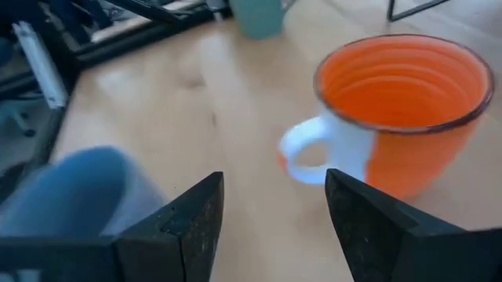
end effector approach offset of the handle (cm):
5.8
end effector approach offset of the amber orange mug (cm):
7.9
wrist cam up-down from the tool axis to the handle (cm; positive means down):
-0.3
